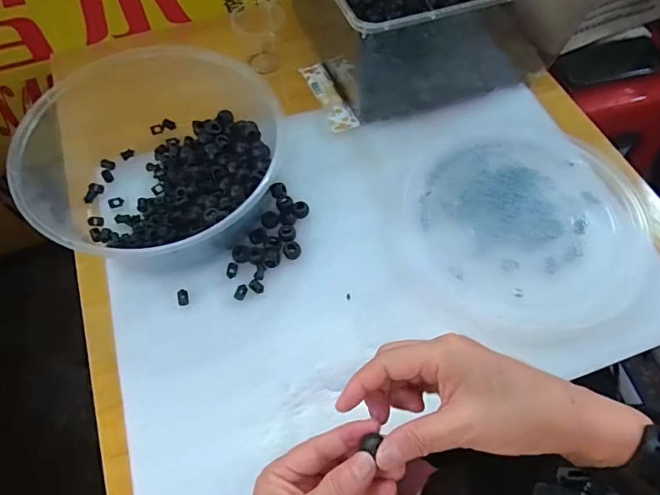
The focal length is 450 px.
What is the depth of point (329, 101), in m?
0.566
